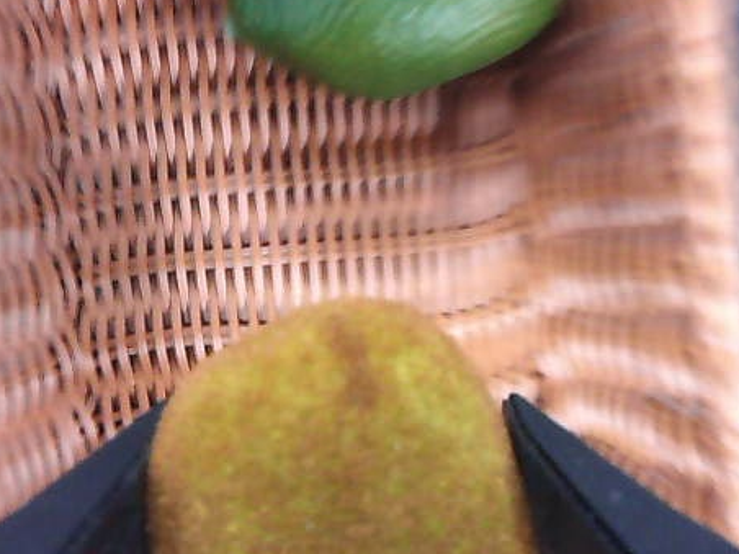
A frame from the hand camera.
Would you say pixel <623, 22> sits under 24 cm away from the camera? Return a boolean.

true

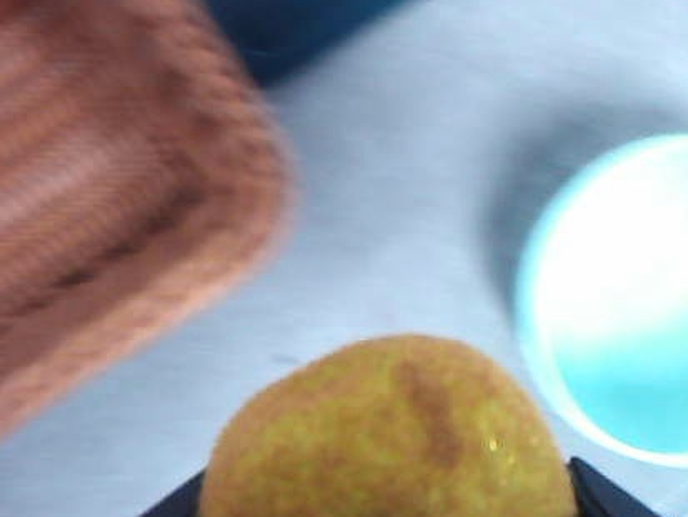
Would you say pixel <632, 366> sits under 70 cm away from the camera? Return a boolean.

true

